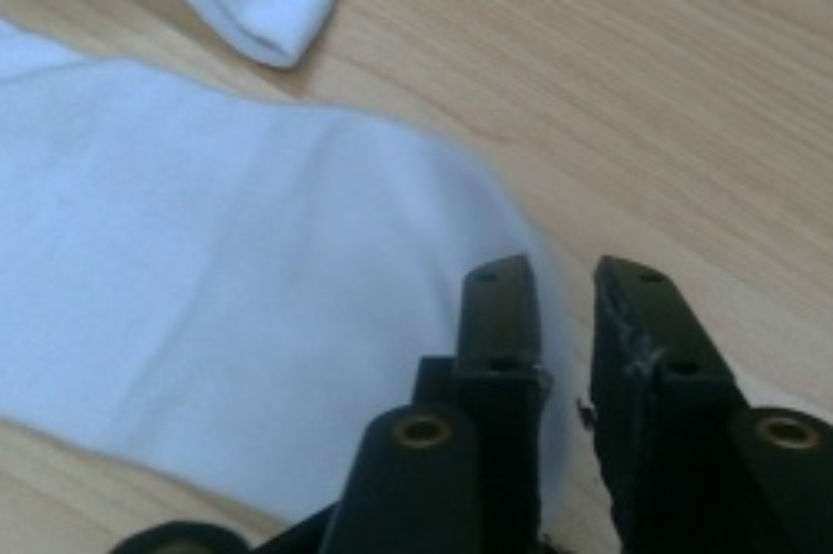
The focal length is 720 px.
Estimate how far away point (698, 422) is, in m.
0.07
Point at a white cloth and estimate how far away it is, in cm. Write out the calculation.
Pixel: (141, 260)
Opposite edges: (57, 432), (194, 87)
Span in the image = sqrt((194 - 57)^2 + (432 - 87)^2) = 371 px
True span: about 8.1 cm
Distance = focal length * true span / span in the image = 720 * 8.1 / 371 = 15.7 cm
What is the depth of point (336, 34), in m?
0.18
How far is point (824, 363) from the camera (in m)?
0.17
